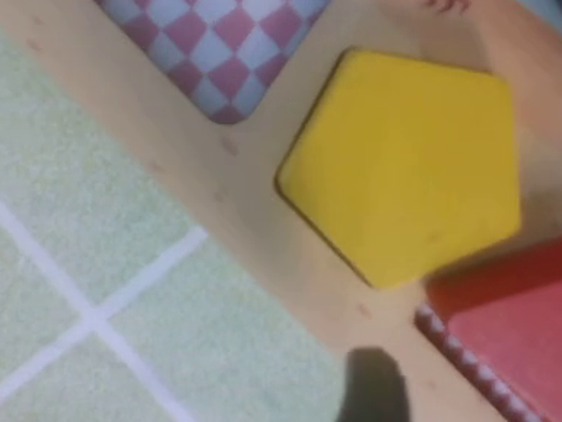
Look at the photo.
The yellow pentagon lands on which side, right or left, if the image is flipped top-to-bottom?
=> right
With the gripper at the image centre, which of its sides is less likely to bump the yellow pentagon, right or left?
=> left
